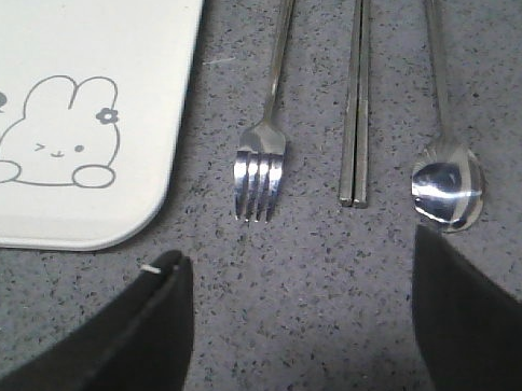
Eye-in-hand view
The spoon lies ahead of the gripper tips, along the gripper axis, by 14.7 cm.
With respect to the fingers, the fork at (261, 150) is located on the left.
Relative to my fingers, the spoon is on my right.
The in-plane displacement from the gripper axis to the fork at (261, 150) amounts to 2.2 cm to the left and 3.0 cm down.
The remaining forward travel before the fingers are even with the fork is 15.8 cm.
